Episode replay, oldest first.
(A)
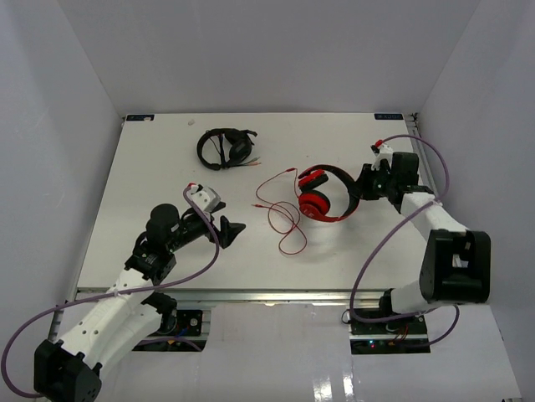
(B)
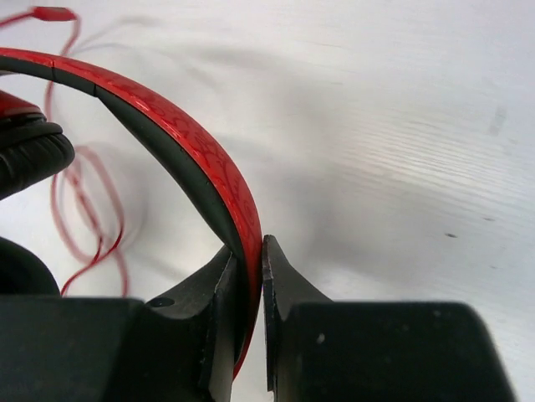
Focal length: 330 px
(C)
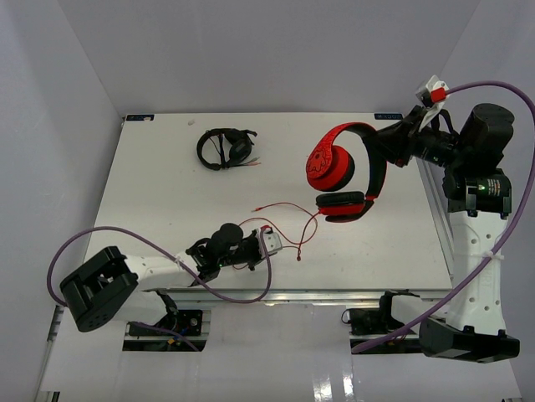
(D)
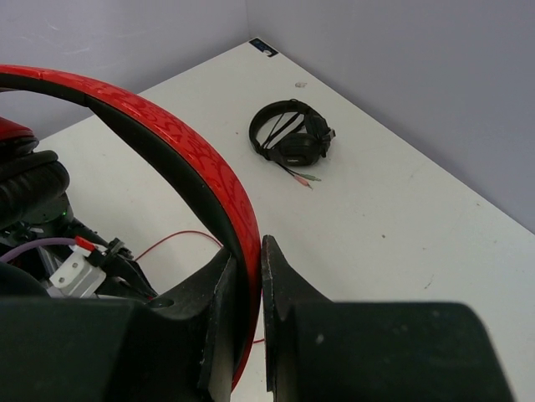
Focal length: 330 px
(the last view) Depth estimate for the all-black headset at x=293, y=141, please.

26.2 in

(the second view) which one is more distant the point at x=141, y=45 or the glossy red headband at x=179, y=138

the point at x=141, y=45

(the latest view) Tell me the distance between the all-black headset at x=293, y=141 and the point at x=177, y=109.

14.1 in

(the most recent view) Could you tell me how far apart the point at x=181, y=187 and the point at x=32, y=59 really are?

33.3 in

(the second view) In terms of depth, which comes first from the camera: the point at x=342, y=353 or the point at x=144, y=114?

the point at x=342, y=353

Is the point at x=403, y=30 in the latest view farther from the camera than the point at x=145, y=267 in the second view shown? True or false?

true

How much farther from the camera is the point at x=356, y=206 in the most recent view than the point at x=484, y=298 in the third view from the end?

18.1 in

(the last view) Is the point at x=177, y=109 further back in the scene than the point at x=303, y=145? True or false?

true

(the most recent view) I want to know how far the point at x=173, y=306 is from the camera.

3.0 in

